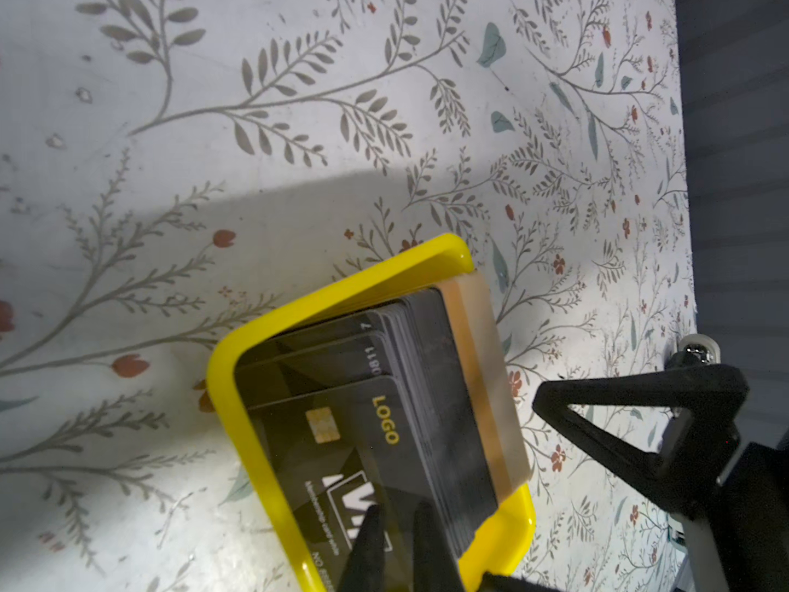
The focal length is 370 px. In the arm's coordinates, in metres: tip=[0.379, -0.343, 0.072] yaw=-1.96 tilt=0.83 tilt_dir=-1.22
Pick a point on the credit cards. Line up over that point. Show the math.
Credit cards: at (355, 438)
Where the gripper would land: (331, 488)
Offset right in the picture ≈ 0.003 m
Offset up in the picture ≈ 0.016 m
Picture right, in the arm's axes = (cos(yaw), sin(yaw)) = (cos(-1.96), sin(-1.96)) = (-0.379, -0.925)
Picture up, in the arm's axes = (-sin(yaw), cos(yaw)) = (0.925, -0.379)
Move = offset right × picture right + offset up × picture up = 0.003 × (-0.379, -0.925) + 0.016 × (0.925, -0.379) = (0.014, -0.009) m
Goal = tip + move = (0.379, -0.343) + (0.014, -0.009) = (0.393, -0.352) m
Distance to move = √(0.014² + (-0.009)²) = 0.017 m
Lined up before moving (within 0.02 m)? 0.017 < 0.02, so yes
